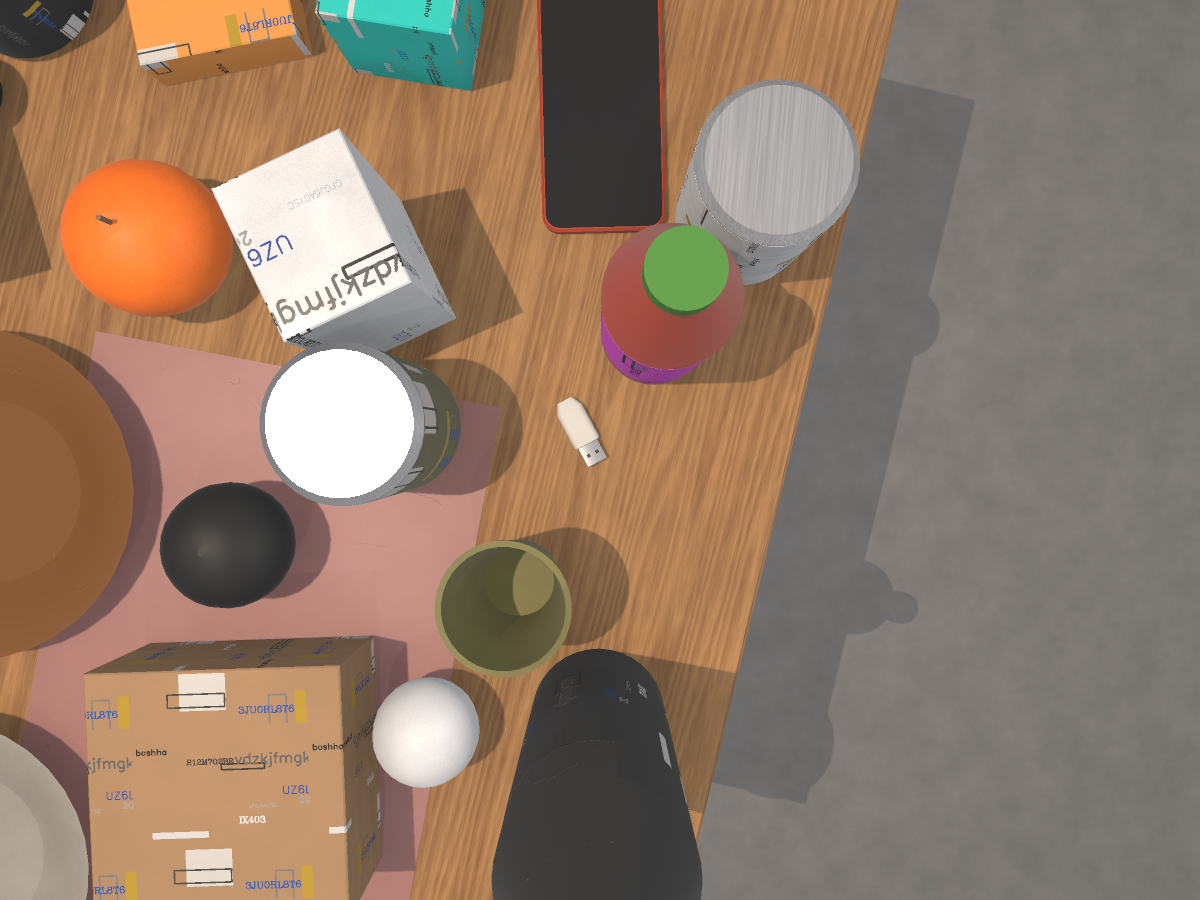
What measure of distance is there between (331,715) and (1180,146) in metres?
1.554

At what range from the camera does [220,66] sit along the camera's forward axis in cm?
48.3

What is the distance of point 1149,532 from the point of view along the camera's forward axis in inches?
55.01

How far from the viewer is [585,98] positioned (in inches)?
19.08

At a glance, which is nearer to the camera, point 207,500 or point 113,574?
point 207,500

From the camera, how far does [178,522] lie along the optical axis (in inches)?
17.19

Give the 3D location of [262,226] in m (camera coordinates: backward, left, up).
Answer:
(-0.376, 0.146, 0.097)

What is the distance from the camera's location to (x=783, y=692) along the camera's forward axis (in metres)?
1.402

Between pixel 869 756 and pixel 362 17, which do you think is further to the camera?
pixel 869 756

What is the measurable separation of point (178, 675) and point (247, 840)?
89mm

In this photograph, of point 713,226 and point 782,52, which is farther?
point 782,52

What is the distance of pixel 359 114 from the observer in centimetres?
49.3

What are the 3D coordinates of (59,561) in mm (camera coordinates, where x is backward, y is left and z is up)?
(-491, 305, -63)

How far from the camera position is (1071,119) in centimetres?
138.7

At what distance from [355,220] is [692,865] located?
0.290 m

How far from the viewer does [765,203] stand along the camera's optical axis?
1.261ft

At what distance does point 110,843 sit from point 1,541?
7.20 inches
